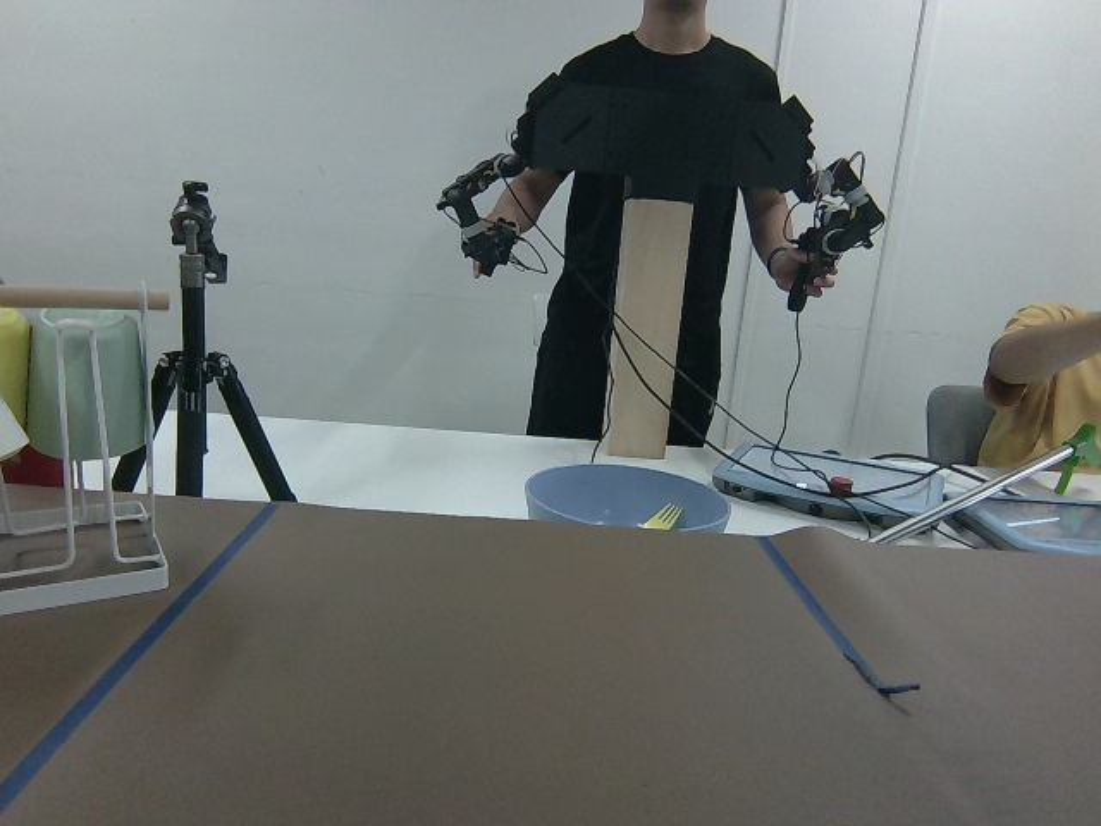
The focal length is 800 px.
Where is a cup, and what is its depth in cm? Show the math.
Location: (78, 334)
Edge pixels: (86, 310), (86, 458)
Size in pixels = 458 - 310 = 148 px
Actual size: about 9.2 cm
Distance = focal length * actual size / size in pixels = 800 * 9.2 / 148 = 49.7 cm
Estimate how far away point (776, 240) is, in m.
1.532
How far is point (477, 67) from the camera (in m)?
2.308
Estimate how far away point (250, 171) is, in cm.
232.1
